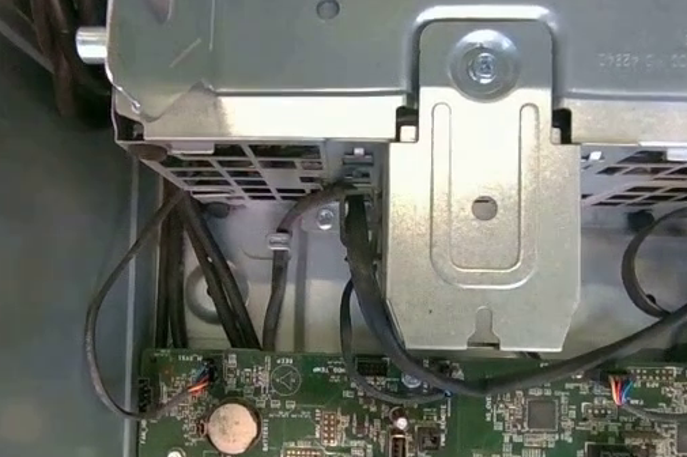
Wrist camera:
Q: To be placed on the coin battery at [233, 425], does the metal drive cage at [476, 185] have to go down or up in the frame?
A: Down.
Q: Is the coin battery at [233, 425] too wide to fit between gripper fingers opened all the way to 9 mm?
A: Yes.
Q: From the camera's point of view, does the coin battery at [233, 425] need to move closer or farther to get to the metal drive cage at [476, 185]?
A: Closer.
